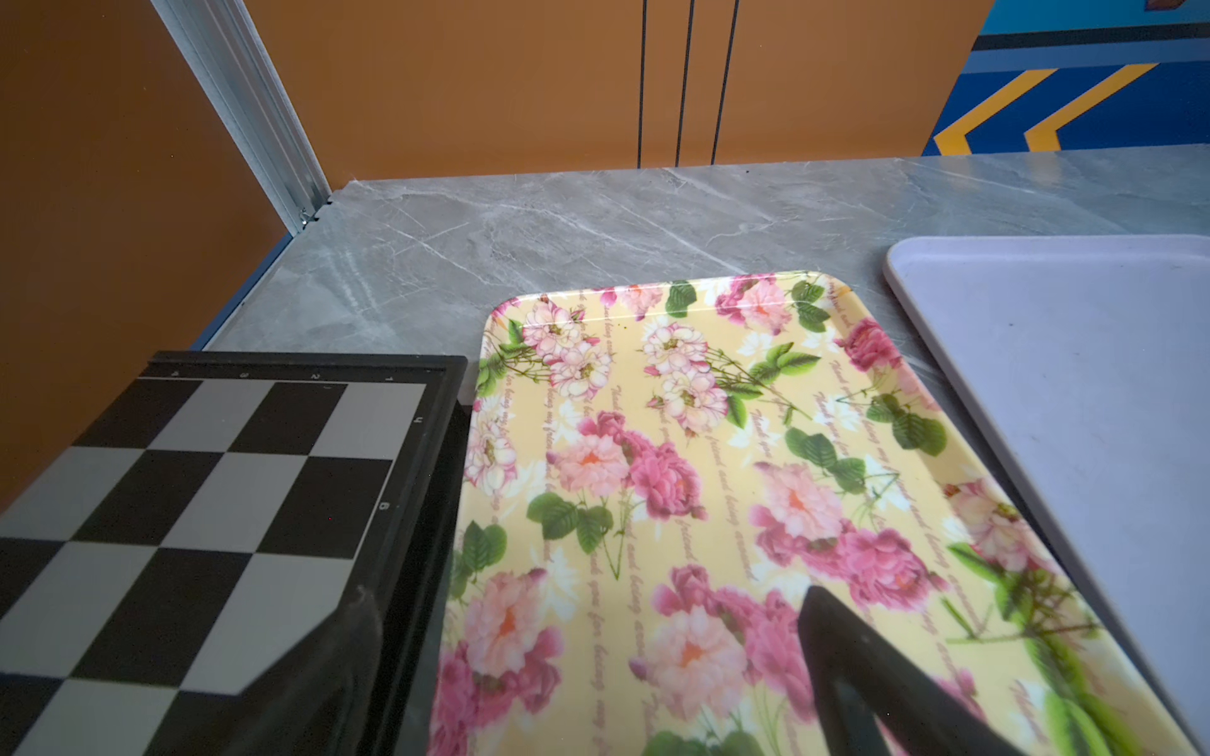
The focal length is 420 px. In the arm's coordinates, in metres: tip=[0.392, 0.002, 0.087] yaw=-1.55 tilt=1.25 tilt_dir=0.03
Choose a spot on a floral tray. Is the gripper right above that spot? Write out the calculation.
Floral tray: pixel (716, 452)
Spot straight below the gripper: (598, 676)
Error right in the image ≈ 0.056 m
Error up in the image ≈ 0.080 m
Image right, in the arm's axes = (cos(yaw), sin(yaw)) = (cos(-1.55), sin(-1.55)) = (0.021, -1.000)
Image up, in the arm's axes = (-sin(yaw), cos(yaw)) = (1.000, 0.021)
Move = error right × image right + error up × image up = 0.056 × (0.021, -1.000) + 0.080 × (1.000, 0.021) = (0.081, -0.054) m
New position = tip + move = (0.392, 0.002) + (0.081, -0.054) = (0.473, -0.052) m
Distance to move = √(0.081² + (-0.054)²) = 0.097 m
Lined up (within 0.02 m)? 0.097 ≥ 0.02, so no
